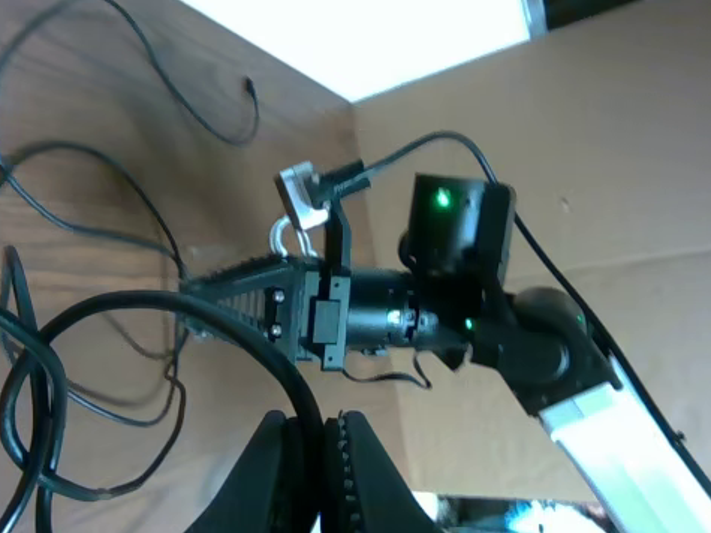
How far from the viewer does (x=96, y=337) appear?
0.400 meters

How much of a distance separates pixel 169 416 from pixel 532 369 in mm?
340

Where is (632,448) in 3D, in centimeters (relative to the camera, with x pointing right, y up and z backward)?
(16.7, -11.1, -30.7)

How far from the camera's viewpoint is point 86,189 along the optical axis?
16.22 inches

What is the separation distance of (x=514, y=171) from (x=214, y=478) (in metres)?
0.708

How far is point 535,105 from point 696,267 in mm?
368

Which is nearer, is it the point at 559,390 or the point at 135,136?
the point at 559,390

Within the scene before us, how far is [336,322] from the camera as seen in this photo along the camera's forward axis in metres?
0.298

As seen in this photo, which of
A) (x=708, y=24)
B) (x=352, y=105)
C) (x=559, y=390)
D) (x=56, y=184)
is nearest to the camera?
(x=559, y=390)

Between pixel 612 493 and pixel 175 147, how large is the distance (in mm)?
498

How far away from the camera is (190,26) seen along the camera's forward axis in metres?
0.581

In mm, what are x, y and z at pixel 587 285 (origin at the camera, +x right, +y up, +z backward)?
(392, -32, -859)

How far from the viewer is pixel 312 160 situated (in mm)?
820

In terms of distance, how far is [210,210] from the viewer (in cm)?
56.1

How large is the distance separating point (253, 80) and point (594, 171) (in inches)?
22.92

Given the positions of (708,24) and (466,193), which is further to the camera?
(708,24)

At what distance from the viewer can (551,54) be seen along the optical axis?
2.853 feet

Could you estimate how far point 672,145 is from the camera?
0.807 meters

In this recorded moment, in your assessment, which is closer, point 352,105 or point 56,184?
point 56,184

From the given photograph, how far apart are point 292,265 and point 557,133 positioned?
73.3cm

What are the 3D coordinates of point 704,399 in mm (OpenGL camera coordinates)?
(543, -207, -799)

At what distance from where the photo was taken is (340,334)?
30.0 centimetres

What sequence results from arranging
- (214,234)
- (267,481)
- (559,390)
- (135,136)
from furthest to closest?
(214,234), (135,136), (559,390), (267,481)
